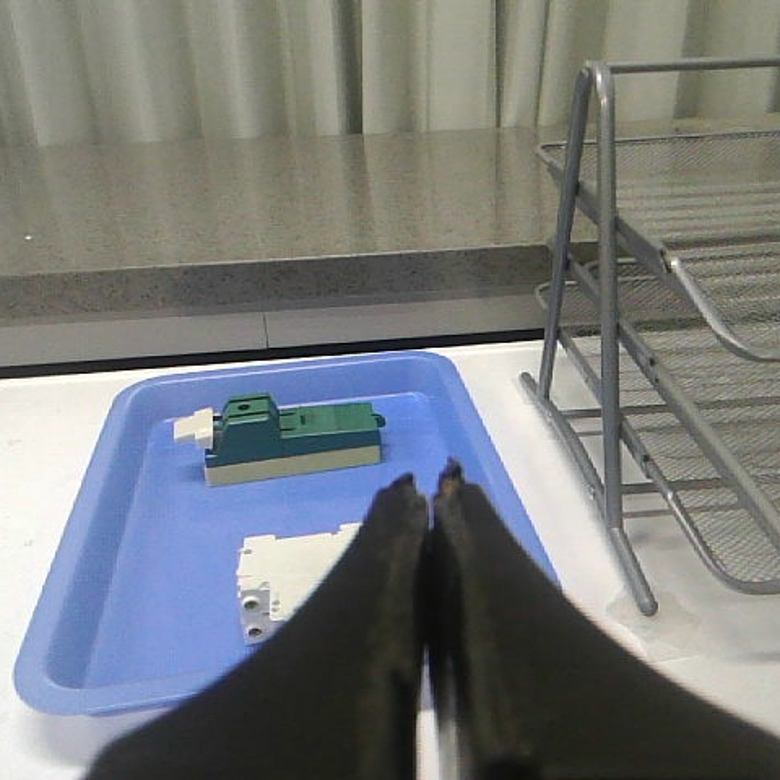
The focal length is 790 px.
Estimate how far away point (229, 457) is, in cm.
53.5
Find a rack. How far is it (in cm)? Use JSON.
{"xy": [753, 329], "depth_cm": 37.2}
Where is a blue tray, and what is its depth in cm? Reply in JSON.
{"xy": [135, 629], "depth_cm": 42.3}
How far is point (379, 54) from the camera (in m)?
1.177
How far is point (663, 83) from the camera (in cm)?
123.1
